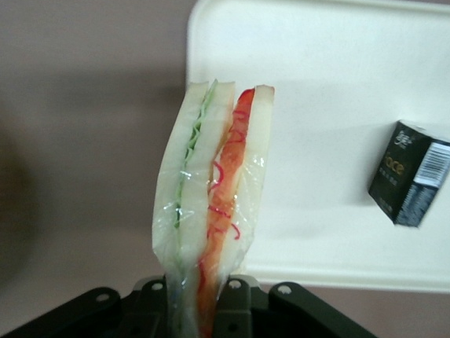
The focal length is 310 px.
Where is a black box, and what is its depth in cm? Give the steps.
Location: (412, 173)
Endpoints: (390, 220), (428, 136)
Span in pixels = √((428 - 390)² + (220 - 136)²) = 92 px
Real span ≈ 7.1 cm
Depth = focal length × real span / span in pixels = 310 × 7.1 / 92 = 23.9 cm
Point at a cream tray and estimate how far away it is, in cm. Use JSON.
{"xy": [341, 57], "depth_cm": 24.4}
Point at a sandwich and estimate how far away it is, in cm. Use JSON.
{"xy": [210, 191], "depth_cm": 12.1}
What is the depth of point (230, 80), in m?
0.25
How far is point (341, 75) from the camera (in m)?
0.25
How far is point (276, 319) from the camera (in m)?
0.10
